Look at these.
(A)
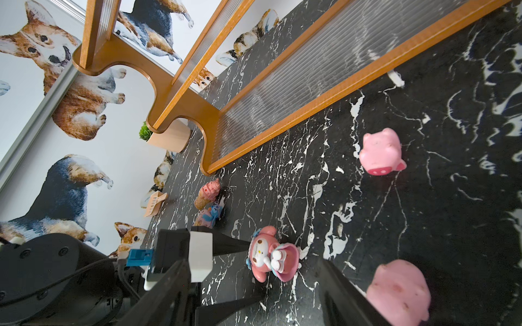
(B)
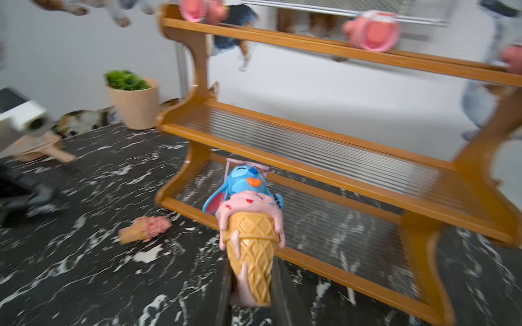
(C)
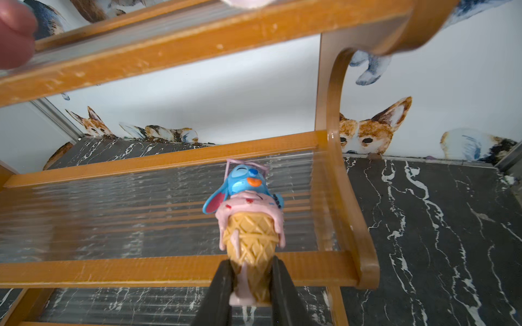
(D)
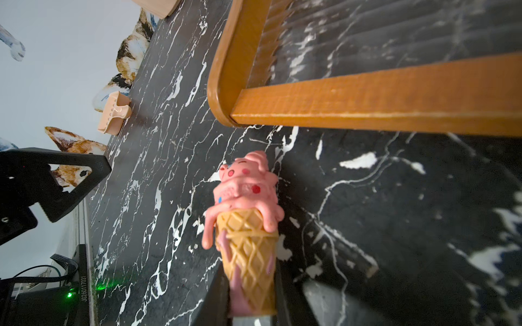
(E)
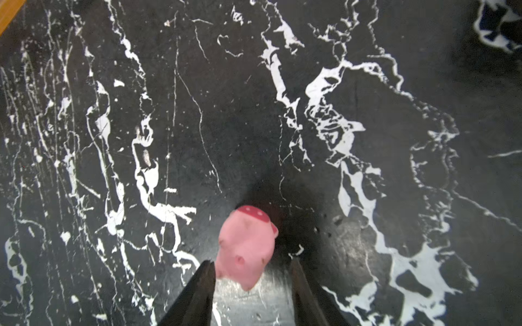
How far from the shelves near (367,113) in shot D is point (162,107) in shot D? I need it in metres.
0.247 metres.
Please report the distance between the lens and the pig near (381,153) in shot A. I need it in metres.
0.163 metres.
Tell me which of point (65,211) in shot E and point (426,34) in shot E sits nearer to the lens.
Point (426,34) in shot E.
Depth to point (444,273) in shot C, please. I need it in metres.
0.237 metres.
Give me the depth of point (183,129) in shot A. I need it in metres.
0.695 metres.
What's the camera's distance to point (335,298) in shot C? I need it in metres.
0.222 metres.
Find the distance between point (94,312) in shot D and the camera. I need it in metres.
0.229 metres.
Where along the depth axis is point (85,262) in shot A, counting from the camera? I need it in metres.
0.151 metres.
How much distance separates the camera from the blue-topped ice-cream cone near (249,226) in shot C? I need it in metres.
0.094 metres.
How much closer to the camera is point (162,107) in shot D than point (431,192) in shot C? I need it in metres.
0.058 metres.
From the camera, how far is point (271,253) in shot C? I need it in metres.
0.091 metres.
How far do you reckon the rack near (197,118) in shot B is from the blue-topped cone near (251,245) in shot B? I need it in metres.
0.294 metres.
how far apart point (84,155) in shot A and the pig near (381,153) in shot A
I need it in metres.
0.860 metres.
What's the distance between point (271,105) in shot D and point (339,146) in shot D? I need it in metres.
0.040 metres.
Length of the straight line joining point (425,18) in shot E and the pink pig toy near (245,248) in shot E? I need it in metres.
0.157 metres.
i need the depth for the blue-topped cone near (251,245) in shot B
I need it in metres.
0.088 metres.
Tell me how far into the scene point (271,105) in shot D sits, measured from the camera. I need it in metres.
0.093 metres.
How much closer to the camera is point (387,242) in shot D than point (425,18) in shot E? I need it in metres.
0.032 metres.
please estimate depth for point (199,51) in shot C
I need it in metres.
0.063 metres.
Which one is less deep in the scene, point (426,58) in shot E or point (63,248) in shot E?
Point (426,58) in shot E.
